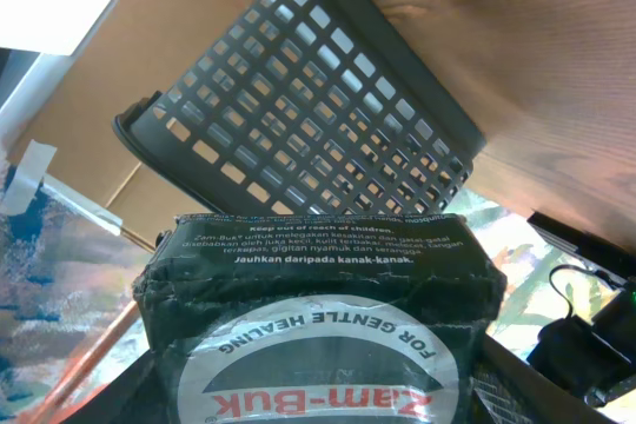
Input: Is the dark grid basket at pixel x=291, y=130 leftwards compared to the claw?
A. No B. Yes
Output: B. Yes
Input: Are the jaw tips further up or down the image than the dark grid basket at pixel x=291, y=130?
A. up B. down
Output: B. down
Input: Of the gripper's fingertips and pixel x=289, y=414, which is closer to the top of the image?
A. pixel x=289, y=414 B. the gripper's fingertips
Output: B. the gripper's fingertips
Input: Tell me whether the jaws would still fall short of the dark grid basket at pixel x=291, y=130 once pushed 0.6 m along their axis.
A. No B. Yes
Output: A. No
